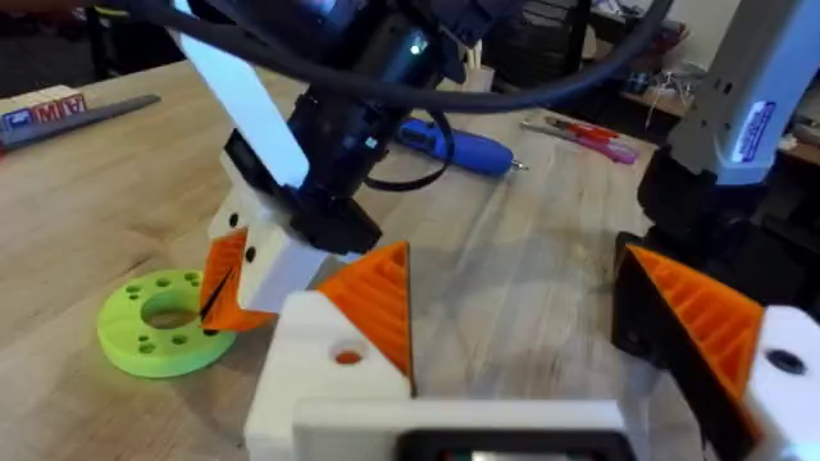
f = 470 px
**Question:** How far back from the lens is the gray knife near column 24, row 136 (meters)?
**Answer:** 0.479

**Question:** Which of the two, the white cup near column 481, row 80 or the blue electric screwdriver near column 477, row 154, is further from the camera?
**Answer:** white cup

